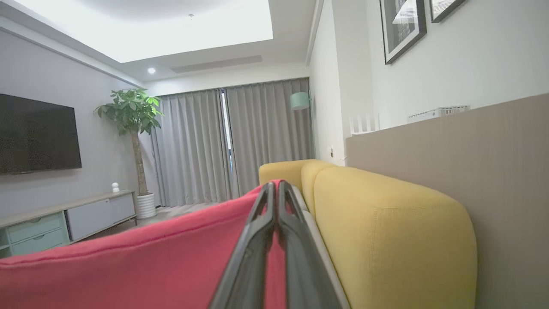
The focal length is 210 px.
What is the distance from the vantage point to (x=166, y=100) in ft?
12.298

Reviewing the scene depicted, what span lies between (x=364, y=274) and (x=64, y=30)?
355.3 centimetres

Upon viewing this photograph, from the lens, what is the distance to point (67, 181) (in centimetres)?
225.8

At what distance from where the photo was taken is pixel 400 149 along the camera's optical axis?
0.892 metres

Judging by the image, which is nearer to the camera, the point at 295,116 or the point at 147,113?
the point at 147,113

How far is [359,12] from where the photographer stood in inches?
66.38

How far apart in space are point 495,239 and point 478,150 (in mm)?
218

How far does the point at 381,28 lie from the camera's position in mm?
1475

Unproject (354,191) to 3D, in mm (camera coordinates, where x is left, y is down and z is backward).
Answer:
(-287, 73, -760)

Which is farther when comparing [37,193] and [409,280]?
[37,193]

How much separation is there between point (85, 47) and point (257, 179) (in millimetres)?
2915

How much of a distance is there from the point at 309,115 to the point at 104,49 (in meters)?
3.066

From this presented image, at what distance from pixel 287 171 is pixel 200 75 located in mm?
2362

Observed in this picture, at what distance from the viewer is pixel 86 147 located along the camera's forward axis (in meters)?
2.539

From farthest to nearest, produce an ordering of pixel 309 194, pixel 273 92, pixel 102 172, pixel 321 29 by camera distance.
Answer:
pixel 273 92 → pixel 102 172 → pixel 321 29 → pixel 309 194

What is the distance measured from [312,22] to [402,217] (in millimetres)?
2663

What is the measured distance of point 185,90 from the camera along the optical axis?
3.673 metres

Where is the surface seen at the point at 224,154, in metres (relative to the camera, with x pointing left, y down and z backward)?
(0.899, -0.306, -3.767)

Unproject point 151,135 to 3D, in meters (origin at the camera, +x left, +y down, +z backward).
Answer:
(2.223, -0.641, -3.778)

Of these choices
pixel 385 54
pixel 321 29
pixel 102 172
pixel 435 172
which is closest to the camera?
pixel 435 172

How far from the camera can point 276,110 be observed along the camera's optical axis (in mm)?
3657

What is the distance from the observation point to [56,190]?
214.2 cm

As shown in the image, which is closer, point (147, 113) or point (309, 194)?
point (309, 194)
